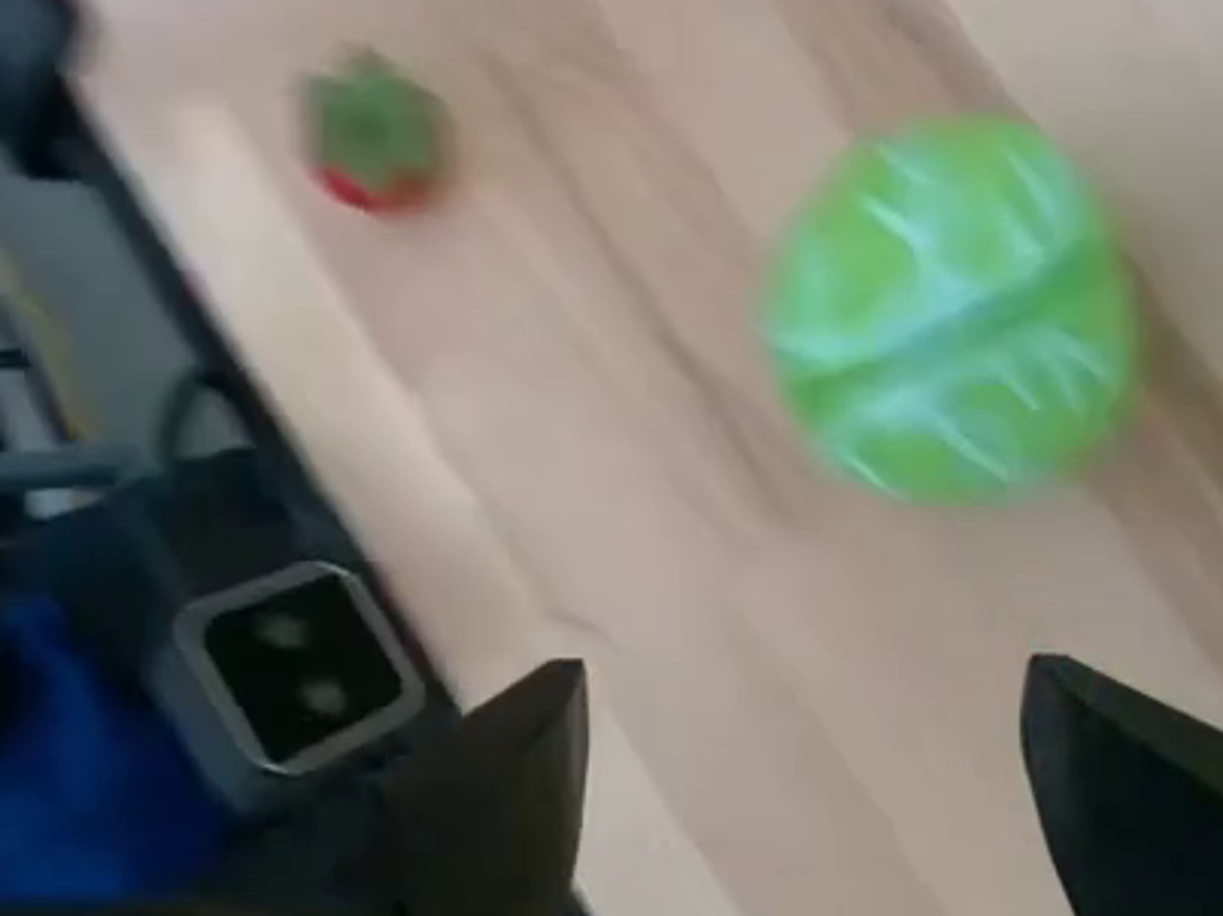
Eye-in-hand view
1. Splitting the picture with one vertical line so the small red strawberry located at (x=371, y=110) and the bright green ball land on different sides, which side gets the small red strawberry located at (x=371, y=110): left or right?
left
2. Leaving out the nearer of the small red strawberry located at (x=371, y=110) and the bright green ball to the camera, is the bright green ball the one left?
no
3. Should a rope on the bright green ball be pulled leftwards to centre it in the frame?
yes
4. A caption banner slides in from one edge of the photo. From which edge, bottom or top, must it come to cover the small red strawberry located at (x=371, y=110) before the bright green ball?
top
